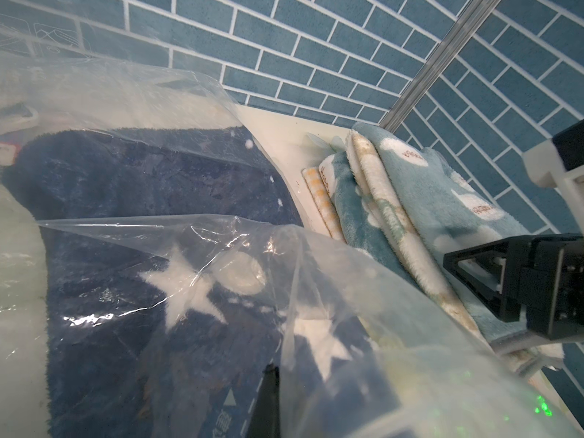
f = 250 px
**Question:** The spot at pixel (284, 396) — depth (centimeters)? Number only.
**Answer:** 8.1

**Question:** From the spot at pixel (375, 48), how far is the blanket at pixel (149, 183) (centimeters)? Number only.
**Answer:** 53.5

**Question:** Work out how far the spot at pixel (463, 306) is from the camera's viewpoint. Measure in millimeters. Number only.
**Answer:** 257

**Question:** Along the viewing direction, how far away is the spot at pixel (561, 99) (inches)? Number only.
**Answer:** 18.0

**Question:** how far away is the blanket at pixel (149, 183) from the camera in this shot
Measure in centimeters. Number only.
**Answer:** 20.5

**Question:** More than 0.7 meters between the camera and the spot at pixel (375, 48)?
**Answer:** no

